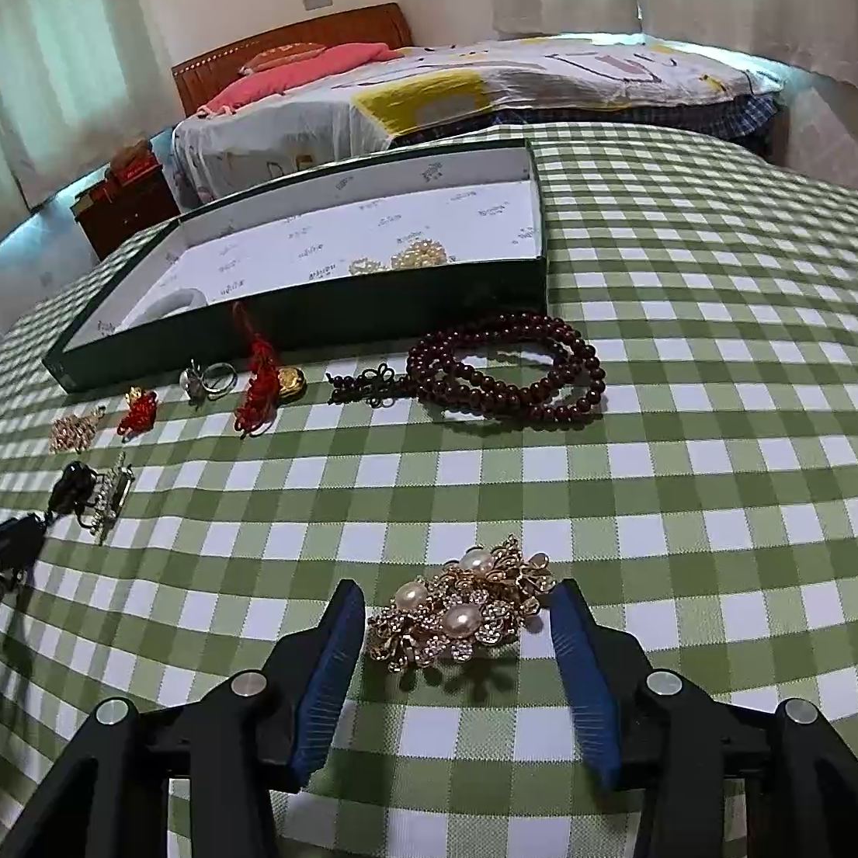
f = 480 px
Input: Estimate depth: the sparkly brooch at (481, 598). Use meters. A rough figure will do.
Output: About 0.12 m from the camera.
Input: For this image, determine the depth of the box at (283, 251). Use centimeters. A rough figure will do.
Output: Maybe 31 cm.
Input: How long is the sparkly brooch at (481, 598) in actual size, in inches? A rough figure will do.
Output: Somewhere around 2 in.
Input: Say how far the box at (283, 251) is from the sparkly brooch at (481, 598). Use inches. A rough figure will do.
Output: ~12 in
